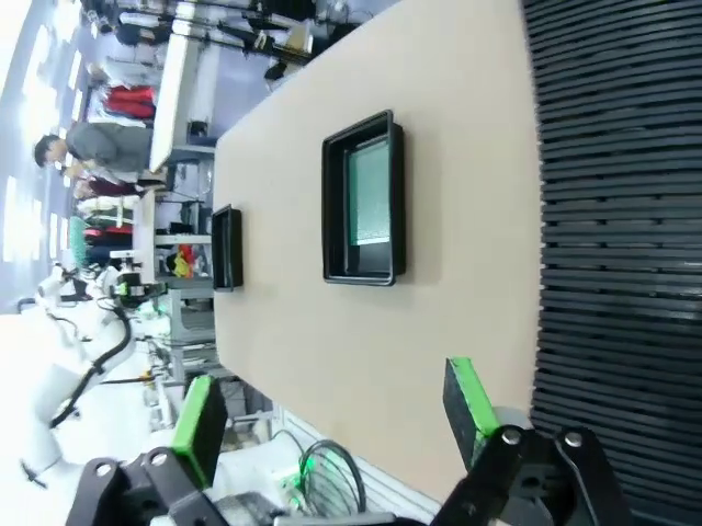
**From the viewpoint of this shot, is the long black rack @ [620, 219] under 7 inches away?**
no

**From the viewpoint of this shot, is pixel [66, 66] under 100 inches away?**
no

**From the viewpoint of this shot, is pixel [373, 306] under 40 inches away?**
yes

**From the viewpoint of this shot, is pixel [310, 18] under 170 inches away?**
yes

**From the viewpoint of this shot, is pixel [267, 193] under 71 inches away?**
yes

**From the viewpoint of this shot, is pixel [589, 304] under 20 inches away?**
yes

